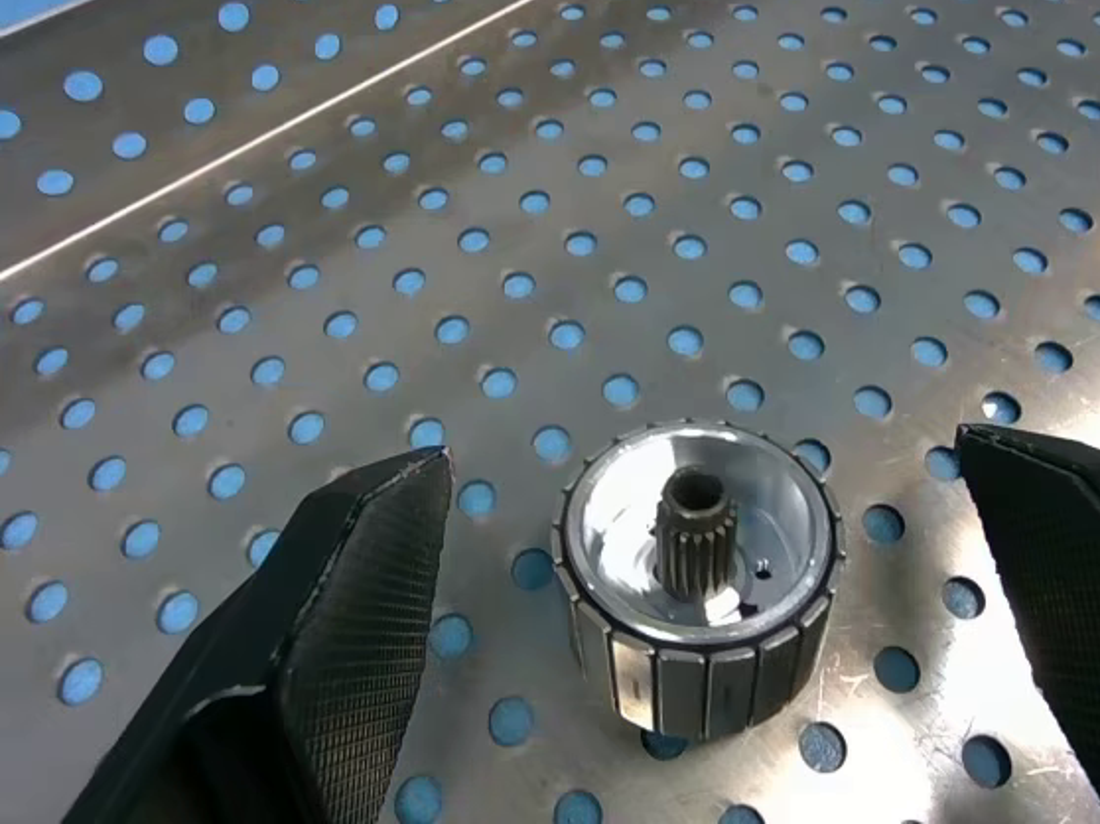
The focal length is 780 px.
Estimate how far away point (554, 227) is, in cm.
15.9
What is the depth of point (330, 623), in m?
0.067
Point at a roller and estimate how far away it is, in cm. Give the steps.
Location: (694, 576)
Edges: (673, 423), (735, 733)
Size in pixels = sqrt((735 - 673)^2 + (733 - 423)^2) = 316 px
Real size ≈ 4.0 cm
Distance from the camera = focal length * real size / size in pixels = 780 * 4.0 / 316 = 9.9 cm
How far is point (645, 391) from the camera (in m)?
0.139
